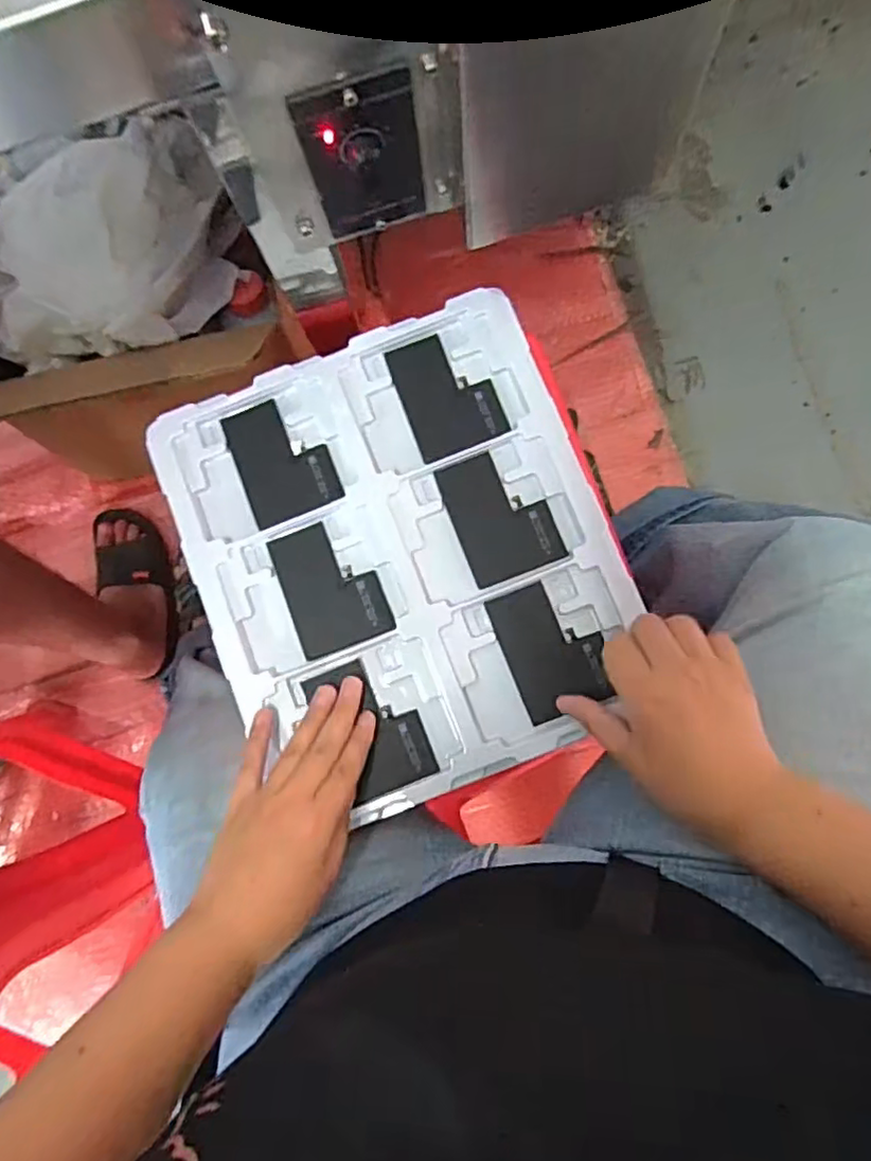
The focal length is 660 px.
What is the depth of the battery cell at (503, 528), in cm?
46.5
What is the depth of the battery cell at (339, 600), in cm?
46.3
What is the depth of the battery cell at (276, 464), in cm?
47.8
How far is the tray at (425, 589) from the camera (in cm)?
46.1
